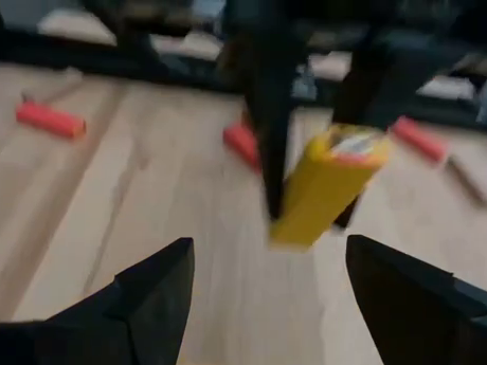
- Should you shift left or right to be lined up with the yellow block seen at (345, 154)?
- It's right for the yellow block seen at (345, 154).
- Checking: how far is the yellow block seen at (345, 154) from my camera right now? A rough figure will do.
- That's 11 cm.
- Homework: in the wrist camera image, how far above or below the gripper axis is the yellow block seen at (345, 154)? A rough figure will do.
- A correction of 3 cm up.
